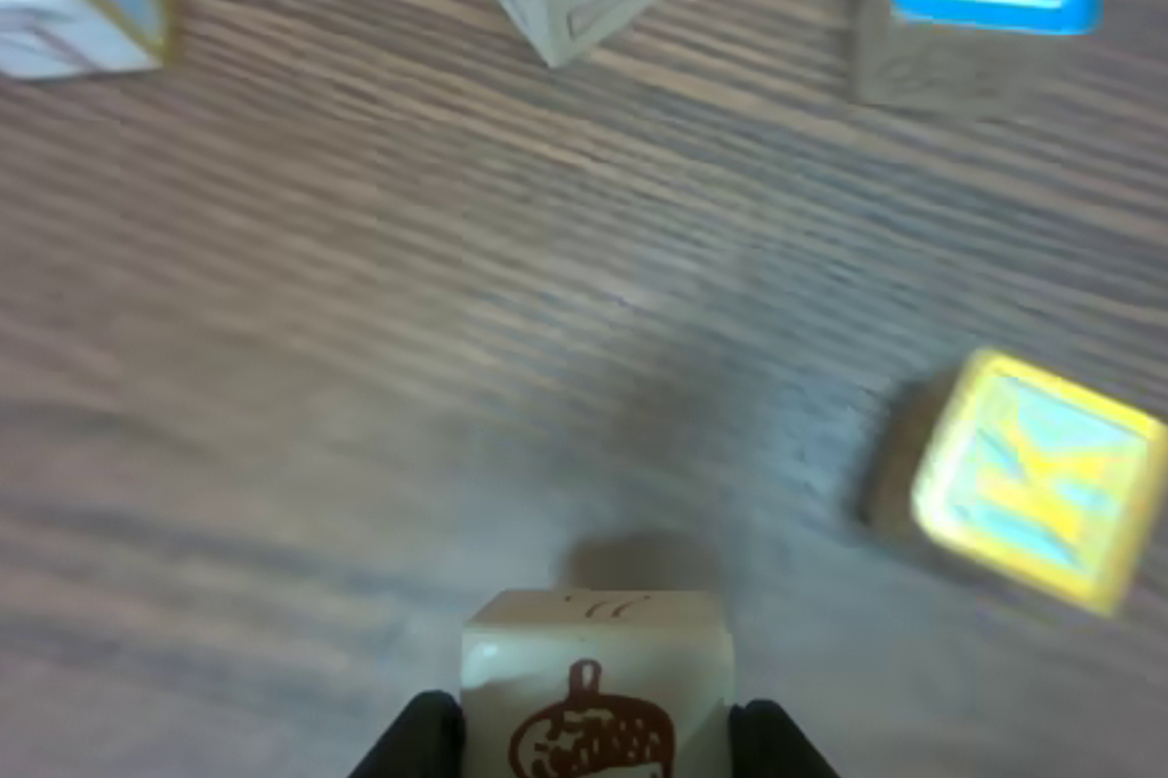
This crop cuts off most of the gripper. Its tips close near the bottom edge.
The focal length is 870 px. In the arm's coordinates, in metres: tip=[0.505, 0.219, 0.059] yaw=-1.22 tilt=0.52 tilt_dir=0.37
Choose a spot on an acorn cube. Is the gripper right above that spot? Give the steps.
Acorn cube: pixel (597, 747)
Spot straight below the gripper: (623, 744)
Offset right in the image ≈ -0.003 m
Offset up in the image ≈ 0.000 m
Image right, in the arm's axes = (cos(yaw), sin(yaw)) = (cos(-1.22), sin(-1.22)) = (0.344, -0.939)
Image up, in the arm's axes = (-sin(yaw), cos(yaw)) = (0.939, 0.344)
Move = offset right × image right + offset up × image up = -0.003 × (0.344, -0.939) + 0.000 × (0.939, 0.344) = (-0.001, 0.003) m
New position = tip + move = (0.505, 0.219) + (-0.001, 0.003) = (0.504, 0.222) m
Distance to move = √((-0.001)² + 0.003²) = 0.003 m
Lined up (within 0.02 m)? 0.003 < 0.02, so yes
